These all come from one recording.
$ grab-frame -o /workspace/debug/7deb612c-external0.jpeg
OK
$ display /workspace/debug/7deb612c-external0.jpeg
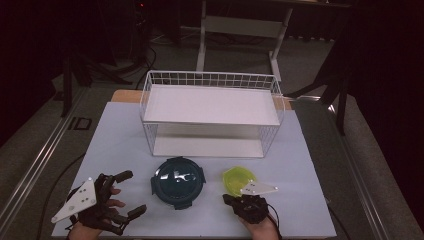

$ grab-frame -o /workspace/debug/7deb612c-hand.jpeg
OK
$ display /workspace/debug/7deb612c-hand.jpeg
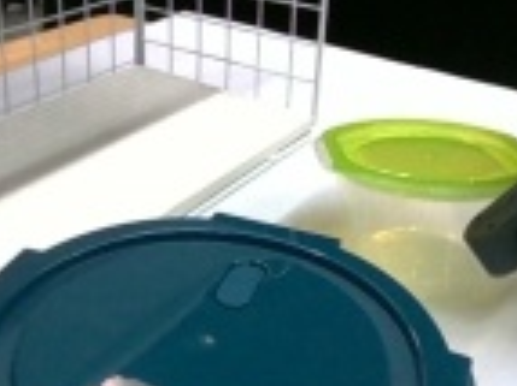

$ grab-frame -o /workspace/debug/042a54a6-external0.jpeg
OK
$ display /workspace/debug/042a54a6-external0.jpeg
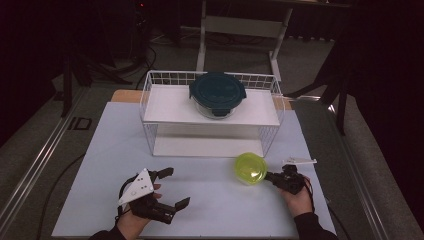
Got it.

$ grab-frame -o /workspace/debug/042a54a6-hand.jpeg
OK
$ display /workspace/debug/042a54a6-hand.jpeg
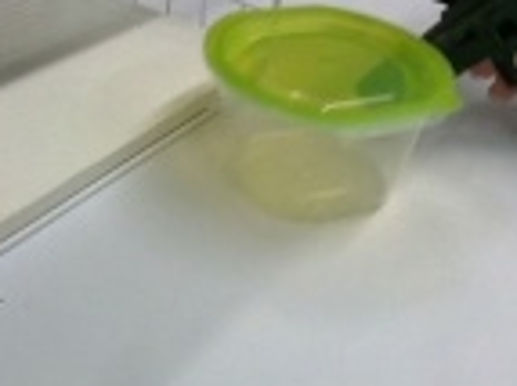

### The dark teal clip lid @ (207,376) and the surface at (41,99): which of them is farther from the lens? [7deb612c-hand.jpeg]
The surface at (41,99) is the more distant one.

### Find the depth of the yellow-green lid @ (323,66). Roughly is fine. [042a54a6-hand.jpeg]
Roughly 14 inches from the viewpoint.

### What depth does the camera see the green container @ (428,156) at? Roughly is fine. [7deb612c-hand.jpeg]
Close to 15 inches.

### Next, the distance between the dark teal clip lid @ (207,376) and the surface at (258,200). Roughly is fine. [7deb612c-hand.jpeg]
Somewhere around 9 inches.

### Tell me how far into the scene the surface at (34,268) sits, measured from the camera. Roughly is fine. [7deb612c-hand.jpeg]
It's 10 inches away.

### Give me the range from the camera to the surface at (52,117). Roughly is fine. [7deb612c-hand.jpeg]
20 inches, roughly.

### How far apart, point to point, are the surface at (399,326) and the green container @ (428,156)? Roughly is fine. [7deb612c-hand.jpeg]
It comes to 6 inches.

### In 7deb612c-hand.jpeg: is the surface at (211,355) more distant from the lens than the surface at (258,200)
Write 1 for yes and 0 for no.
0

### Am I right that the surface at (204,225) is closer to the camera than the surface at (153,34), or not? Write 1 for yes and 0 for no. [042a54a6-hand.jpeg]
1

